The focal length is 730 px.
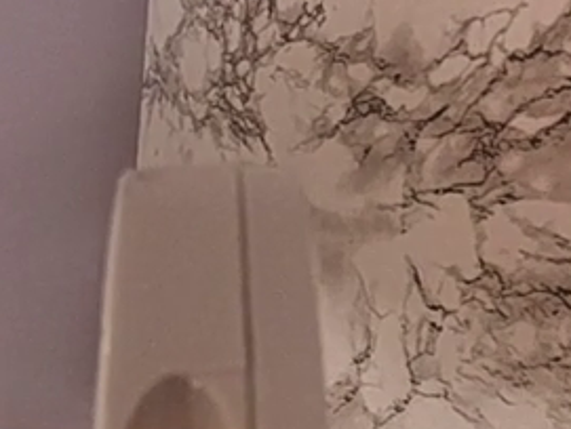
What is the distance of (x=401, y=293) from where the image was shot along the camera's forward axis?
0.274 m

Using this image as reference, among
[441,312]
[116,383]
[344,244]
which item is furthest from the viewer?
[344,244]

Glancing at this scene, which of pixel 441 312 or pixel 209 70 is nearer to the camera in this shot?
pixel 441 312

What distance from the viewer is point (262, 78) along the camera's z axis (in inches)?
16.36

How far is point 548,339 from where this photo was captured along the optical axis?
0.655 feet

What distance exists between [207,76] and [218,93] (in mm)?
29

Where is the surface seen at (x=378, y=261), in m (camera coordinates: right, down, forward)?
(0.037, 0.019, 0.292)

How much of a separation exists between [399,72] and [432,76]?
0.024 metres

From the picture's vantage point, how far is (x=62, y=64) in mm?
755

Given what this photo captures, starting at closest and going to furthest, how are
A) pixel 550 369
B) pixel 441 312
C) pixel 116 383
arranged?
pixel 116 383
pixel 550 369
pixel 441 312

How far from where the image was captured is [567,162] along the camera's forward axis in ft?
0.639

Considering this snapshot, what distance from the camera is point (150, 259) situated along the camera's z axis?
5.1cm

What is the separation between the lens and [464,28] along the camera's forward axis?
9.42 inches

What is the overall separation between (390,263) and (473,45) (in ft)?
0.299

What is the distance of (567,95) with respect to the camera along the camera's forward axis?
0.638 ft

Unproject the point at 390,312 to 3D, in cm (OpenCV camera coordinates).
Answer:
(4.1, 3.8, 27.9)

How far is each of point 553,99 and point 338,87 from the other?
0.464 ft

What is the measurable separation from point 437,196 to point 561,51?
75 mm

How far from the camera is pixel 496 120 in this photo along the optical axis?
0.738 ft

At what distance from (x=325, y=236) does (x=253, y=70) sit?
0.140 m

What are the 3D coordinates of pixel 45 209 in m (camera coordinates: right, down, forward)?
(-0.259, -0.004, 0.757)

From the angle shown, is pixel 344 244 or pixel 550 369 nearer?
pixel 550 369

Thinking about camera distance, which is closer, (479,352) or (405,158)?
(479,352)
